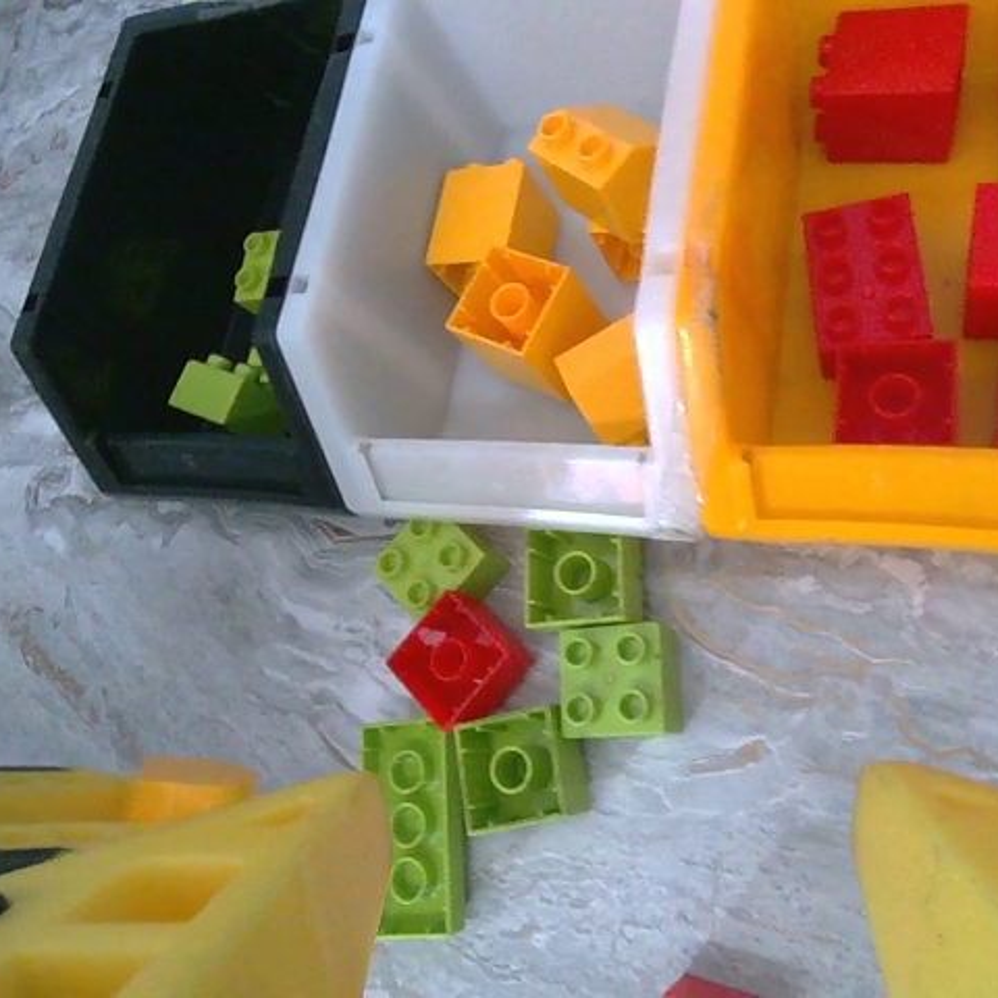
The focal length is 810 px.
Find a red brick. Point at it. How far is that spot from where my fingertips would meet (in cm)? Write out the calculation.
Where the fingertips would meet: pixel (621, 807), depth: about 9.3 cm
Red brick: pixel (458, 658), depth: about 25.4 cm
Forward = object depth - fingertip depth = 25.4 - 9.3 = 16.1 cm
Right of the fingertips: about -4.9 cm
Down from the fingertips: about 1.4 cm
Straight-line distance = sqrt(forward^2 + right^2 + down^2) = sqrt(16.1^2 + (-4.9)^2 + 1.4^2) = 16.9 cm
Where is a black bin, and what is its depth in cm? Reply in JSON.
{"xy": [69, 344], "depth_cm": 29.1}
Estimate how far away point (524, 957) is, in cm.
24.1
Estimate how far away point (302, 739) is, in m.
0.29
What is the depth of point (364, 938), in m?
0.09
